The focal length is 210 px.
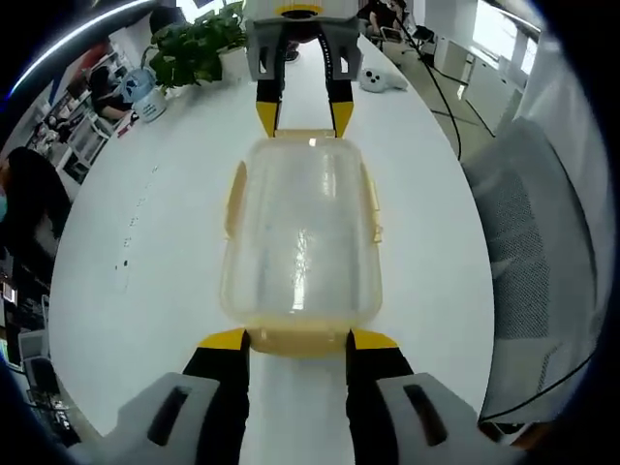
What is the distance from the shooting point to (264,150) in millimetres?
207

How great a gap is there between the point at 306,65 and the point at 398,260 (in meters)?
0.610

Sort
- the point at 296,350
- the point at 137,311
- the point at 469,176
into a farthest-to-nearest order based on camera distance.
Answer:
1. the point at 469,176
2. the point at 137,311
3. the point at 296,350

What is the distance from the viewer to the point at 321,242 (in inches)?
6.97

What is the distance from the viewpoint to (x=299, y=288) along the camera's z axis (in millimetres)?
166

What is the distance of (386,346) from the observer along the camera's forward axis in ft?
0.275

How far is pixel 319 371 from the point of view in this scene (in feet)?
0.599

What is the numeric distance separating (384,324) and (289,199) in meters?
0.166

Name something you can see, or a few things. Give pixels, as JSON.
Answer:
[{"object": "clear rectangular plastic food container", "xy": [300, 237]}]

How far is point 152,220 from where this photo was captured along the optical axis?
284 millimetres

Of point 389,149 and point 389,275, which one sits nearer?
point 389,275

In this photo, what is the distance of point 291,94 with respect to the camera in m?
0.388

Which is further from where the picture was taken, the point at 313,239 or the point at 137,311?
the point at 137,311

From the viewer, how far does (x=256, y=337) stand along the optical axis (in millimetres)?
105

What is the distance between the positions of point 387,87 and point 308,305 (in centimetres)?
51.9

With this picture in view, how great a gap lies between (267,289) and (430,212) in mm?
232

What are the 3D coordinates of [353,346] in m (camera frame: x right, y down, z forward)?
(0.024, 0.055, 0.089)

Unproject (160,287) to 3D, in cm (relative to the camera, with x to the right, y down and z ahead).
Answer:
(-20.9, 7.6, 23.5)
